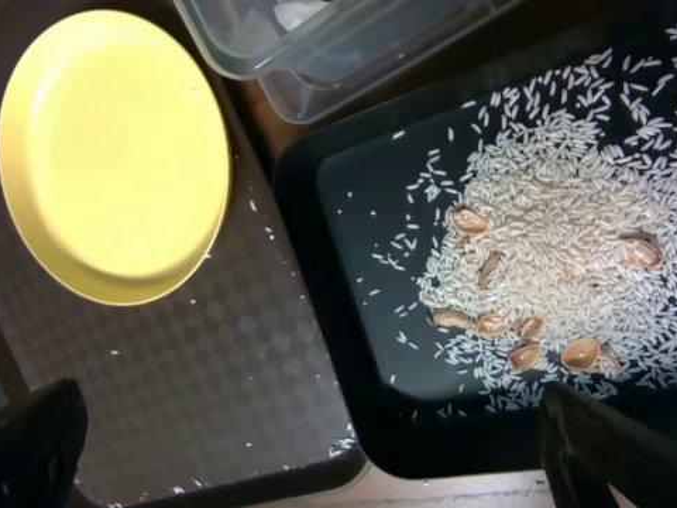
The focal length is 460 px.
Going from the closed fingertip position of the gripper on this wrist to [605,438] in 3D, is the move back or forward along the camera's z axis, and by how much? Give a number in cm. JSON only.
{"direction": "back", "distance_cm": 1.7}

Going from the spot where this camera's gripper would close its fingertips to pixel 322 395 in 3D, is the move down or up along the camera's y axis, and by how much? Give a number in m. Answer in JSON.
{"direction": "down", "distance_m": 0.055}

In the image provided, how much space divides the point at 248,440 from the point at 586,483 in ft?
0.875

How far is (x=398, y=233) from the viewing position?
10.13 inches

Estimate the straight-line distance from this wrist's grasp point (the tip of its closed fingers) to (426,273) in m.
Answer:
0.173

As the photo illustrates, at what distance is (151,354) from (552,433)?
0.959ft

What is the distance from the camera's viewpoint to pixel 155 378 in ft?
1.067

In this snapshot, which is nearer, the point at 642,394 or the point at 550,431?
the point at 550,431

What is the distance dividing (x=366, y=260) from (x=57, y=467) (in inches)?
7.85

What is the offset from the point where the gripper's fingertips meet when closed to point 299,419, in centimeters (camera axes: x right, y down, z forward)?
(-1.8, 7.4, 20.3)

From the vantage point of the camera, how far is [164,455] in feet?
1.105

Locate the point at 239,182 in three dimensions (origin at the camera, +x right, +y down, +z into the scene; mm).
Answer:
(-61, -44, 278)

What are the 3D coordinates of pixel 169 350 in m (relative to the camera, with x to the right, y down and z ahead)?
(-0.120, 0.069, 0.317)

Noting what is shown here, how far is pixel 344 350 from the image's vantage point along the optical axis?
0.270 m

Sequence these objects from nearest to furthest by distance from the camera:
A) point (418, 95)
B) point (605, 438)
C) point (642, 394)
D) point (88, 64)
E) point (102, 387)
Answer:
point (605, 438) → point (418, 95) → point (642, 394) → point (88, 64) → point (102, 387)

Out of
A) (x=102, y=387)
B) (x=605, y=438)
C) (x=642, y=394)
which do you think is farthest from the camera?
(x=102, y=387)

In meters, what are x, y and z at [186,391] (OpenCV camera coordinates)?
(-0.108, 0.098, 0.320)

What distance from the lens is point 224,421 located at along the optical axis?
0.314m

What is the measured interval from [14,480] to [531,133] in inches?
9.29

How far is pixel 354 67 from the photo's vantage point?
24.7 centimetres

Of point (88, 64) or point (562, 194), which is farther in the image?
point (88, 64)

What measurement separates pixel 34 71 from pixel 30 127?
0.040 meters

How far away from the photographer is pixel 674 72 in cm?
20.9

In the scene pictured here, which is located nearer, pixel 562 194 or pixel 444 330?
pixel 562 194

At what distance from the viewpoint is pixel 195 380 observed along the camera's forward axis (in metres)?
0.315

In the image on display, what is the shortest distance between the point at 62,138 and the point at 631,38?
0.336 m

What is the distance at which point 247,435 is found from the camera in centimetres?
31.2
